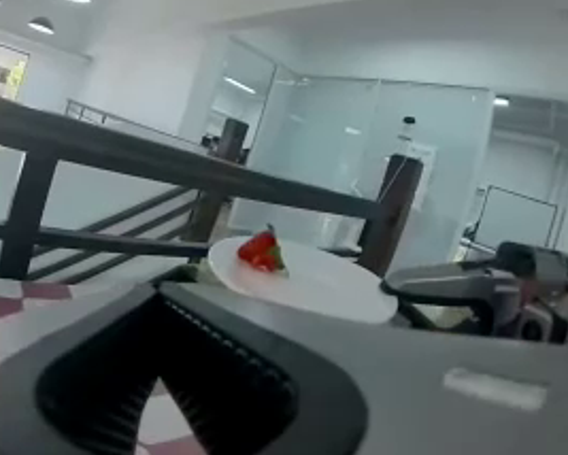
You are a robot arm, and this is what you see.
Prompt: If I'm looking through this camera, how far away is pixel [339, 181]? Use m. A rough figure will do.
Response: ~4.40 metres

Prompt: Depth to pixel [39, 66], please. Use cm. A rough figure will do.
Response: ~409 centimetres

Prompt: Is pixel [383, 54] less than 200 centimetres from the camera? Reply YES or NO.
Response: NO

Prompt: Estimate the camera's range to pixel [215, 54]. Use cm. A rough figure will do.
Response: ~348 centimetres

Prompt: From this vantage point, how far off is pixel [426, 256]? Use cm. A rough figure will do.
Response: ~375 centimetres

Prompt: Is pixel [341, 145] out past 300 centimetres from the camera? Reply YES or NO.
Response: YES

